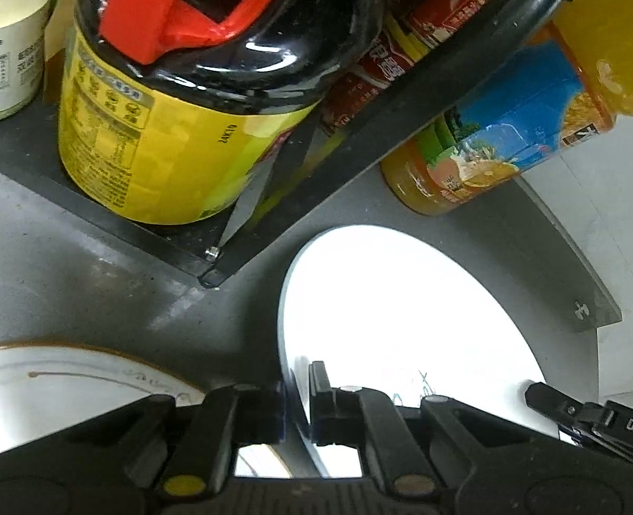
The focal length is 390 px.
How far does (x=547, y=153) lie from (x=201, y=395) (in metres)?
0.230

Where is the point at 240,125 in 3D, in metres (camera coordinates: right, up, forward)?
(-0.021, 0.037, 0.107)

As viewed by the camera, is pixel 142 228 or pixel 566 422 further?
pixel 566 422

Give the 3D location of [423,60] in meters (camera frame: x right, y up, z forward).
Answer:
(0.022, 0.041, 0.073)

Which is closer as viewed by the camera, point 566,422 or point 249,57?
point 249,57

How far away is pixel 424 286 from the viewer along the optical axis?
8.65 inches

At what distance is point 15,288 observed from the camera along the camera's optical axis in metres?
0.132

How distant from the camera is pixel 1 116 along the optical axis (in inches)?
5.21

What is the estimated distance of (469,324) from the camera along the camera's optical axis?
0.745ft

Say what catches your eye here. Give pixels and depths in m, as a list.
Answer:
- white plate [410, 326]: 0.215 m
- dark jug [220, 57]: 0.091 m

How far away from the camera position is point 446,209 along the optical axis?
0.939ft

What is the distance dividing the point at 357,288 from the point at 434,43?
0.473 feet

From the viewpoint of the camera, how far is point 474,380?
218mm

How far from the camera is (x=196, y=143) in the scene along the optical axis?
108 millimetres

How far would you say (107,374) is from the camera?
4.79 inches

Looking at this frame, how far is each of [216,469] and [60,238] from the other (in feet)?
0.454

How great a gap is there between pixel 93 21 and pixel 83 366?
0.363ft

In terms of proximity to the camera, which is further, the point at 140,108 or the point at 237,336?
the point at 237,336
